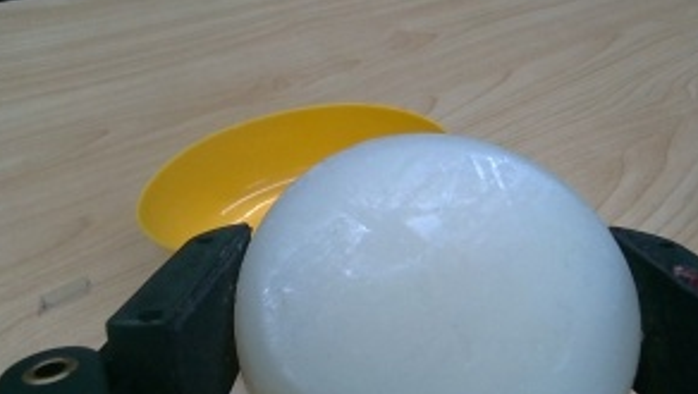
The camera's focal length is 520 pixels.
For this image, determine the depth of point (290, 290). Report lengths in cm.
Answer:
7.8 centimetres
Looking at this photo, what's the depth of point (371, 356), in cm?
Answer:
7.1 centimetres
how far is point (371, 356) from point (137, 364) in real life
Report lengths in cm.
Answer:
3.1 centimetres
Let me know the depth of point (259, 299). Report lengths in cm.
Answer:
7.9 centimetres
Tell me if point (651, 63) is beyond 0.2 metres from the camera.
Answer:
yes
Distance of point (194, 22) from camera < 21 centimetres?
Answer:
no
